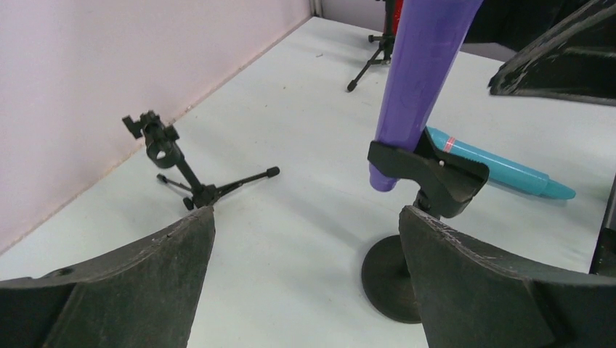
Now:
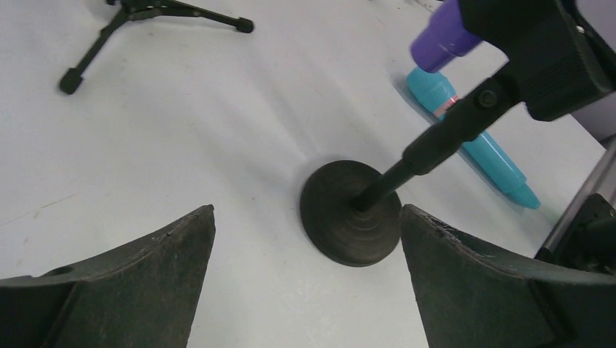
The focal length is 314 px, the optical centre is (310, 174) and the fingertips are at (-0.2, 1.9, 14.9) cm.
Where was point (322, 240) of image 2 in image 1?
[390, 311]
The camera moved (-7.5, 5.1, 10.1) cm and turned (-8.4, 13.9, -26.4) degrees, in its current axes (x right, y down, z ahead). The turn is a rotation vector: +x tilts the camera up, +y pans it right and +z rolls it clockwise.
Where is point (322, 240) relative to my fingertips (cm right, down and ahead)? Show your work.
Same point in image 1: (390, 311)
Lens distortion: small
With the camera's turn undone = (390, 311) rotated by (8.4, -13.9, 26.4) degrees = (258, 262)
Shift in x = 258 - 322 = -64 px
Pixels from centre = 258 - 310 = -52 px
Depth = (focal length * move right - pixels from centre * move ahead) / shift = (314 * (-7.5) - (-52) * 10.1) / (-64) = (-2355 - (-525.2)) / (-64) = -1829.8 / (-64) = 28.6 cm
Right of the camera = (x - centre x) * depth / focal length = (322 - 310) * 28.6 / 314 = 1.1 cm
Down from the camera = (y - centre y) * depth / focal length = (240 - 174) * 28.6 / 314 = 6.0 cm
Offset = (right, down, depth) - fingertips = (1.1, 6.0, 28.6) - (-0.2, 1.9, 14.9) = (1.3, 4.1, 13.7) cm
Between the fingers? no
